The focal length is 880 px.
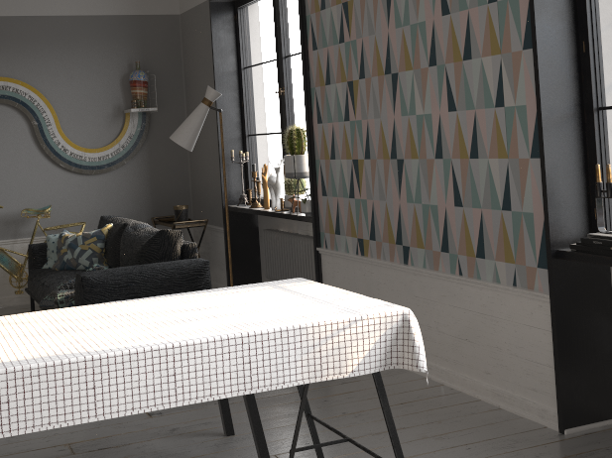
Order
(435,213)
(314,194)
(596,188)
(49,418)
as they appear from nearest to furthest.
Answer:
(49,418) < (596,188) < (435,213) < (314,194)

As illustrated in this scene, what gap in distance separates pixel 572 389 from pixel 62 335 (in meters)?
2.33

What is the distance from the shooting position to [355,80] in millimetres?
5368

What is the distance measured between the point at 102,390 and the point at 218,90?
531 centimetres

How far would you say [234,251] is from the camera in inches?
303

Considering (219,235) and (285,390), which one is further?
(219,235)

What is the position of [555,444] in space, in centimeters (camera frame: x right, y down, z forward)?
(104, 89, 390)

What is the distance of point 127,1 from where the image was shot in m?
8.09

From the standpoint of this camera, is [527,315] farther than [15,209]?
No

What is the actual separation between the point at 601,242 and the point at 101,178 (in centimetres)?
541

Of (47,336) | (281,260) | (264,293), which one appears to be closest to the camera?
(47,336)

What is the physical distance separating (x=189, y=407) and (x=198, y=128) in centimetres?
166

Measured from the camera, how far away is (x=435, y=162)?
4699 mm

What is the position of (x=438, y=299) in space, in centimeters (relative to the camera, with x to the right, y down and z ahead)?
(70, 37, 482)

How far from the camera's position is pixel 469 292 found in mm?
4565

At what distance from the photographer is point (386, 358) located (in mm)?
2881

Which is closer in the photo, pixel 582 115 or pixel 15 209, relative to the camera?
pixel 582 115

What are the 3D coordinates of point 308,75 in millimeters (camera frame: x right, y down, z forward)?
(23, -1040, 5921)

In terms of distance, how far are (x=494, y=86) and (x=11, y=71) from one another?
198 inches

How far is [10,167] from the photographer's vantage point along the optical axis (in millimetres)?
7745

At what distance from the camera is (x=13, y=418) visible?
2374 mm

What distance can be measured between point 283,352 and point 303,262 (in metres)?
4.07

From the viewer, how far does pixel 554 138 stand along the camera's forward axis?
3.91 m
